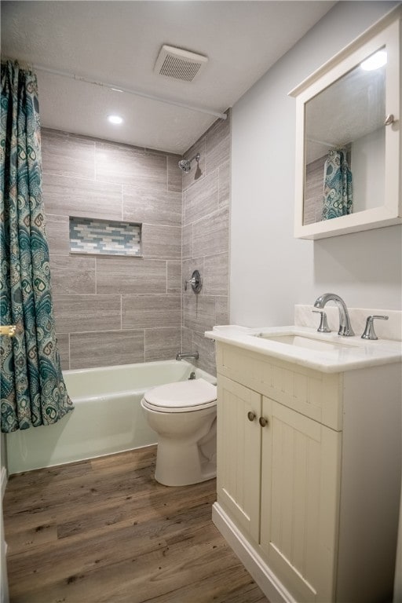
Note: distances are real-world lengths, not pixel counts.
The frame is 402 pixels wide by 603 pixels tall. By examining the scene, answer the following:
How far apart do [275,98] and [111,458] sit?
8.15 feet

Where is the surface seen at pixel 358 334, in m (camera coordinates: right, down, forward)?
(0.66, 0.14, 1.33)

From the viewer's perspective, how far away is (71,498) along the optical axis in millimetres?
1731

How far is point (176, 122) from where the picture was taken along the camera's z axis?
249cm

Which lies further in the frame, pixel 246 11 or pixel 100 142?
pixel 100 142

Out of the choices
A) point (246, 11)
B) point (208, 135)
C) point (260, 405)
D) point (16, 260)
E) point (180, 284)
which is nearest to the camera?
point (260, 405)

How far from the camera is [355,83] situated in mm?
1277

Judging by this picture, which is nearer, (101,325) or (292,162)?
(292,162)

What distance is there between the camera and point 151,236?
9.76 feet

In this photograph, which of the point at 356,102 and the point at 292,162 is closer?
the point at 356,102

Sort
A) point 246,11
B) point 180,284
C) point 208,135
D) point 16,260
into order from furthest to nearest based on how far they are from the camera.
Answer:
point 180,284, point 208,135, point 16,260, point 246,11

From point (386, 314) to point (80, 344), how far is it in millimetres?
2334

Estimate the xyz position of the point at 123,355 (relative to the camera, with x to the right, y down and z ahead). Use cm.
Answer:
(-70, 49, 290)

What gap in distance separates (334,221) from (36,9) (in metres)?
1.67

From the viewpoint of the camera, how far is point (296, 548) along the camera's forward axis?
1029mm

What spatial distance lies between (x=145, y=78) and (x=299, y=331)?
1.77 meters

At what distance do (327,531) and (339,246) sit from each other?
108 cm

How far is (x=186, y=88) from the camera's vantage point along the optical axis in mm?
2057

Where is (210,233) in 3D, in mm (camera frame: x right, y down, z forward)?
(73, -553, 2600)

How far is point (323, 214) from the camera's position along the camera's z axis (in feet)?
4.68

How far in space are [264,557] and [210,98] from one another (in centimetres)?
255

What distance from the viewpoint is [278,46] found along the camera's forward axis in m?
1.69

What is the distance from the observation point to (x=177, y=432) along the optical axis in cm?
179
